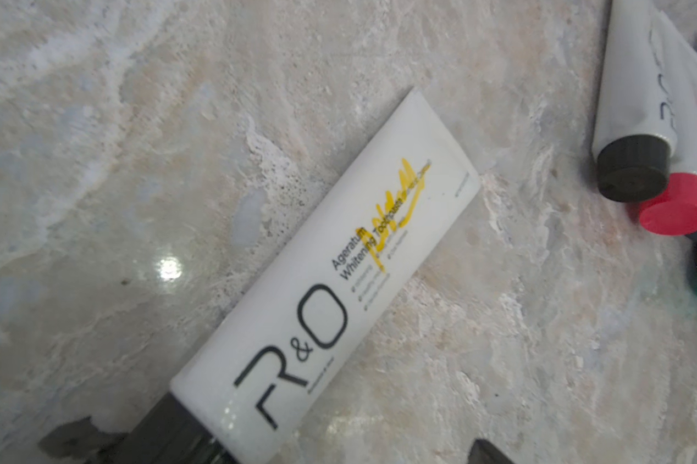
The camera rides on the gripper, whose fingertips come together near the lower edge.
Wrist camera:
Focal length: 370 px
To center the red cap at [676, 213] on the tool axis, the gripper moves 20 cm right and 1 cm up.
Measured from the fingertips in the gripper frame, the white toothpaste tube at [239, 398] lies 2 cm left, 0 cm up and 1 cm forward.
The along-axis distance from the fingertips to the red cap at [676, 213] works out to 12 cm.
